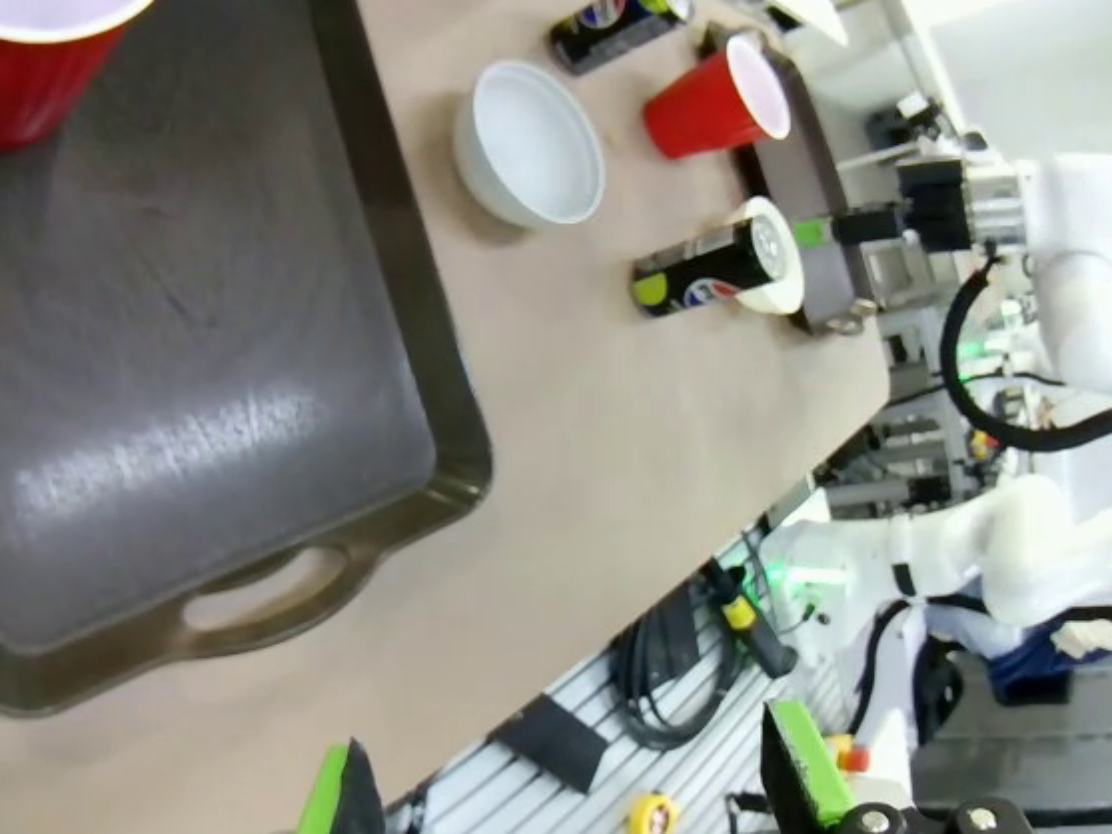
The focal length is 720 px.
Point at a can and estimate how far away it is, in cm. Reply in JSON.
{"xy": [735, 258], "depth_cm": 48.3}
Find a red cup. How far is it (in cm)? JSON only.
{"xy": [723, 106], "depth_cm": 54.1}
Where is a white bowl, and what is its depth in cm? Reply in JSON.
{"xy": [528, 148], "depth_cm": 46.9}
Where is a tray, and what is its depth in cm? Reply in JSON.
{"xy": [182, 376], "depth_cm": 29.5}
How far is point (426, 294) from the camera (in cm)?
38.0
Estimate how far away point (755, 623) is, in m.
0.830
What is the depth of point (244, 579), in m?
0.306
